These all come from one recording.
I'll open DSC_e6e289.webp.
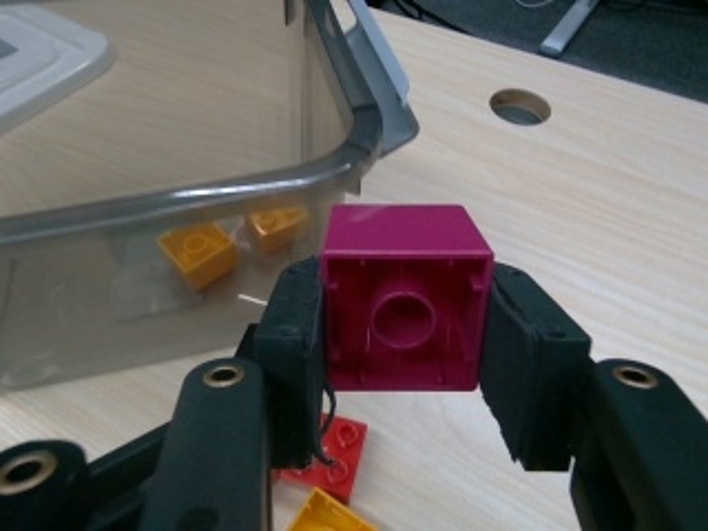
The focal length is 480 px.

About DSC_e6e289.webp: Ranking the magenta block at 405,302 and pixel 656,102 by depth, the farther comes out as pixel 656,102.
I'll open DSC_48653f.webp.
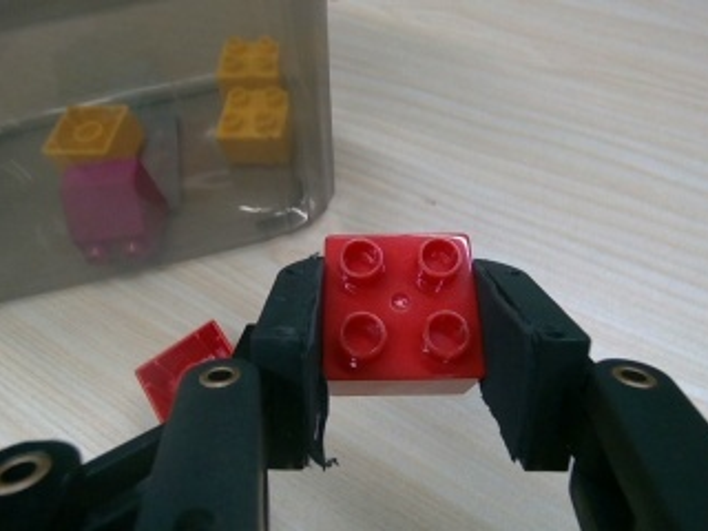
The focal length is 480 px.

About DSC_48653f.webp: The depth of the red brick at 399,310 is 9.9 centimeters.
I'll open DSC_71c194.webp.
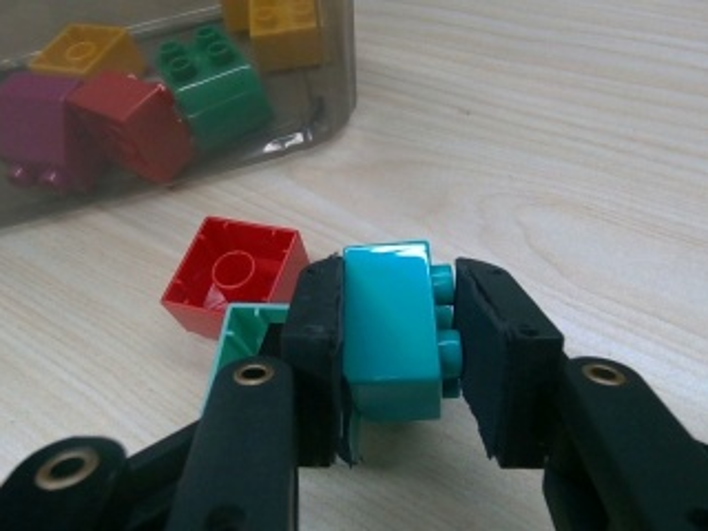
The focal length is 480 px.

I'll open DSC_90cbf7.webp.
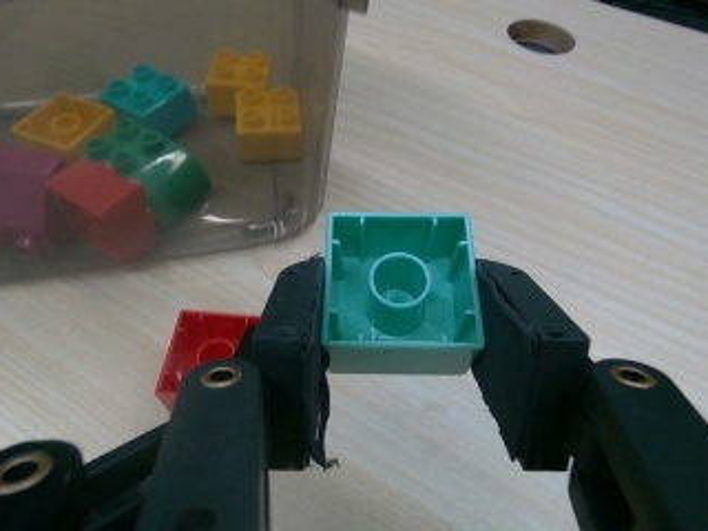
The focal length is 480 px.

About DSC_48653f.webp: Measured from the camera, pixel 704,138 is 23.0 centimeters away.
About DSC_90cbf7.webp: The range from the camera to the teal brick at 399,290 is 9.8 centimeters.
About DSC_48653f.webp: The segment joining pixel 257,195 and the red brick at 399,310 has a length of 14.8 centimeters.
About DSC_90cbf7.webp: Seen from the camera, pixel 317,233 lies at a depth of 22.5 centimeters.
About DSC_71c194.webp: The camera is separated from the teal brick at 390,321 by 9.1 centimeters.
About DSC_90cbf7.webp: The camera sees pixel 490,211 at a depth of 24.0 centimeters.
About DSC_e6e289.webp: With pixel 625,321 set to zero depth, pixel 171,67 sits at 10.3 centimeters.
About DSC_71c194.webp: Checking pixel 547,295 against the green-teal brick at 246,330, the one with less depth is the green-teal brick at 246,330.
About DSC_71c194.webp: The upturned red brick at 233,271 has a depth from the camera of 14.5 centimeters.
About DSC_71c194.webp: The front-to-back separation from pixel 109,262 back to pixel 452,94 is 2.9 centimeters.
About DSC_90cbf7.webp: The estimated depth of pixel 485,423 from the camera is 17.6 centimeters.
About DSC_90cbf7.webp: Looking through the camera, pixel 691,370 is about 19.4 centimeters away.
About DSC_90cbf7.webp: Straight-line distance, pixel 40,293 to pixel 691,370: 26.9 centimeters.
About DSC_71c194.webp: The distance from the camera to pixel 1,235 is 18.9 centimeters.
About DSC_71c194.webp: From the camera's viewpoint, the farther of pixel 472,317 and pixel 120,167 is pixel 120,167.
